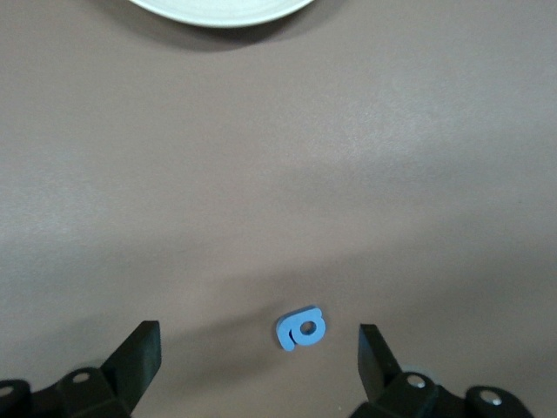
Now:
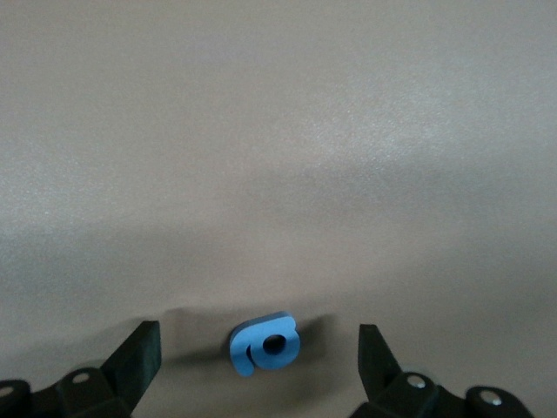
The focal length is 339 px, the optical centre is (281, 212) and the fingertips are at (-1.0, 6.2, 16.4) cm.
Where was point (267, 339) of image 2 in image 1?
[302, 324]
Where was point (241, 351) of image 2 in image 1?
[285, 334]
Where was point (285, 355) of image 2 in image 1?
[316, 335]
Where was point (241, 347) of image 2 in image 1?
[285, 331]
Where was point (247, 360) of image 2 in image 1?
[290, 339]
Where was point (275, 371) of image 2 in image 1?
[309, 347]
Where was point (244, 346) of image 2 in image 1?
[286, 330]
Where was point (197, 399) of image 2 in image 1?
[256, 368]
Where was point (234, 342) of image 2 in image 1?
[279, 328]
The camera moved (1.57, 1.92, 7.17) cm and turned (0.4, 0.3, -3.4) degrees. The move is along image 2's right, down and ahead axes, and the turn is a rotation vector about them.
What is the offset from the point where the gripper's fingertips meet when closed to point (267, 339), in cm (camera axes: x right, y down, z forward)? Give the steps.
In image 1: (302, 324)
Lens distortion: small
With the camera's turn undone = (302, 324) rotated by (-0.4, -0.3, 3.4) degrees = (294, 328)
Parallax in x = 294 - 267 = 27 px
Pixels from centre = 294 - 281 = 13 px
Depth = (focal length * move right - pixels from centre * move ahead) / parallax = (339 * 1.57 - 13 * 7.17) / 27 = (532.23 - 93.21) / 27 = 439.02 / 27 = 16.3 cm
Right of the camera = (x - centre x) * depth / focal length = (267 - 281) * 16.3 / 339 = -0.7 cm
Down from the camera = (y - centre y) * depth / focal length = (339 - 212) * 16.3 / 339 = 6.1 cm
From the fingertips = (right, down, depth) - fingertips = (-0.7, 6.1, 16.3) - (-1.0, 6.2, 16.4) = (0.3, -0.1, -0.1) cm
Between the fingers? yes
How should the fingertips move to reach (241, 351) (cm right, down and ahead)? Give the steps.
In image 1: (285, 334)
Lens distortion: small
With the camera's turn undone = (285, 334) rotated by (-0.4, -0.3, 3.4) degrees = (276, 337)
Parallax in x = 276 - 241 = 35 px
Pixels from centre = 276 - 281 = -5 px
Depth = (focal length * move right - pixels from centre * move ahead) / parallax = (339 * 1.57 - (-5) * 7.17) / 35 = (532.23 - (-35.85)) / 35 = 568.08 / 35 = 16.2 cm
Right of the camera = (x - centre x) * depth / focal length = (241 - 281) * 16.2 / 339 = -1.9 cm
Down from the camera = (y - centre y) * depth / focal length = (351 - 212) * 16.2 / 339 = 6.6 cm
From the fingertips = (right, down, depth) - fingertips = (-1.9, 6.6, 16.2) - (-1.0, 6.2, 16.4) = (-0.9, 0.4, -0.2) cm
Between the fingers? yes
